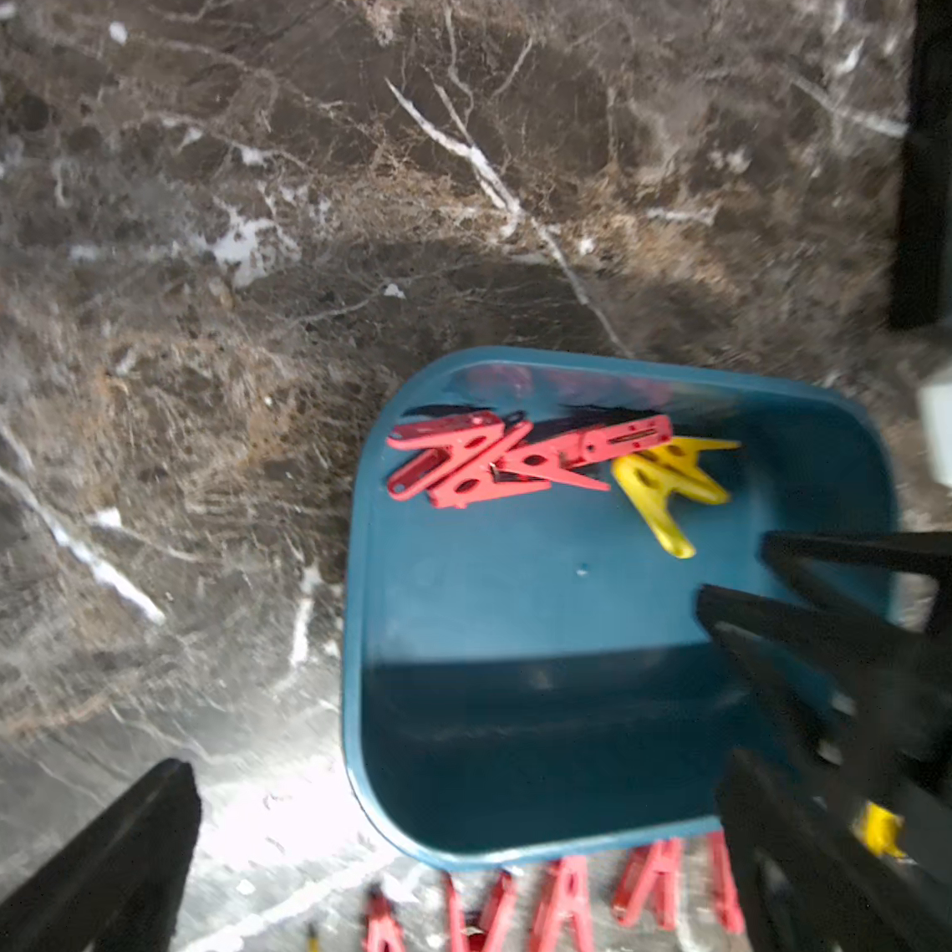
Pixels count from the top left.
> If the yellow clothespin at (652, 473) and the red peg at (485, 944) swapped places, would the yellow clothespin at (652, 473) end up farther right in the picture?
no
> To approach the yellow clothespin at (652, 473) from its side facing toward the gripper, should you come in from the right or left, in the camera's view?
left
